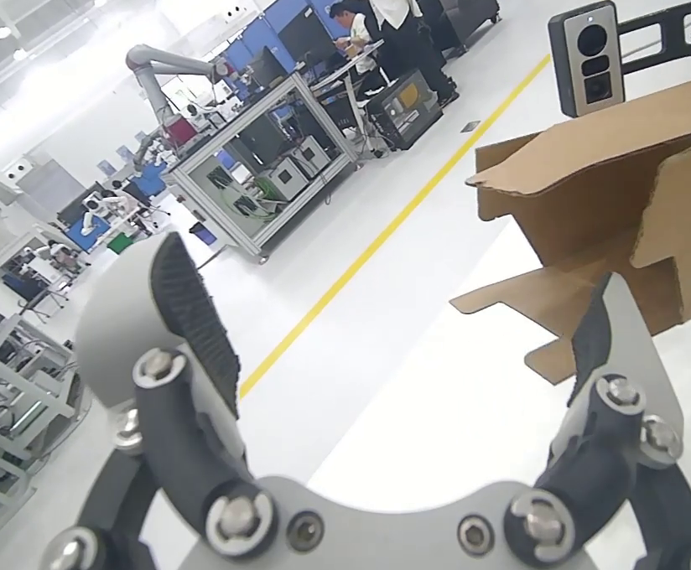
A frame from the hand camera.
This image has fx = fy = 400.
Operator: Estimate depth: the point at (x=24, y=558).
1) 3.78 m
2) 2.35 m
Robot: 2
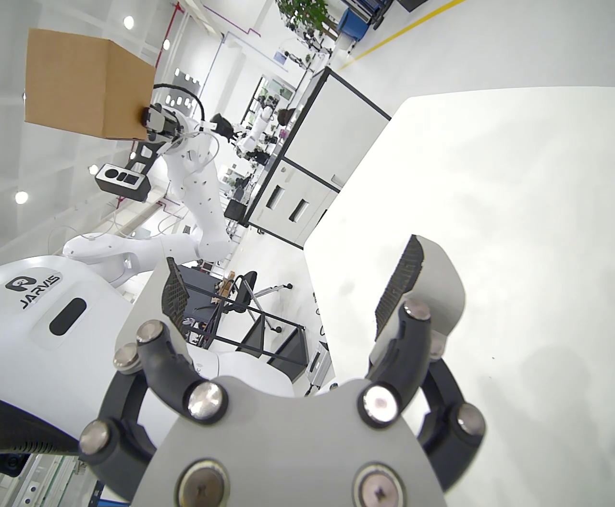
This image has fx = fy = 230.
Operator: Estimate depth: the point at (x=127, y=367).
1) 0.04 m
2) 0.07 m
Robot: 2
